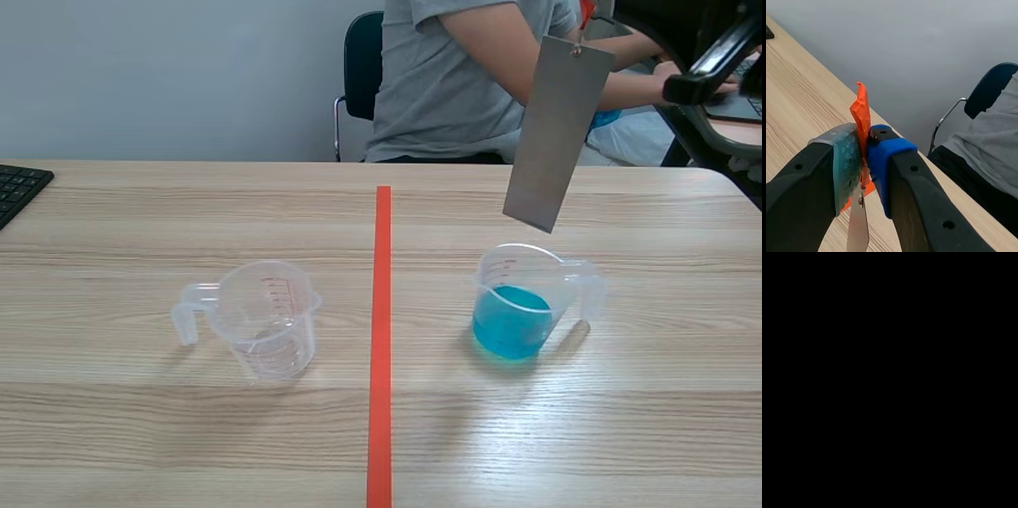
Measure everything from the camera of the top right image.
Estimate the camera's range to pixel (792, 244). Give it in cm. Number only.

7.9

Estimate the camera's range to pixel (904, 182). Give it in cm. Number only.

8.4

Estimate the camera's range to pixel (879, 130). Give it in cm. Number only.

12.2

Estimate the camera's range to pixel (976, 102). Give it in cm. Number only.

93.9

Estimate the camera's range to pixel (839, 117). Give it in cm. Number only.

60.6

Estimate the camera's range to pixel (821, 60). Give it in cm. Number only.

94.1

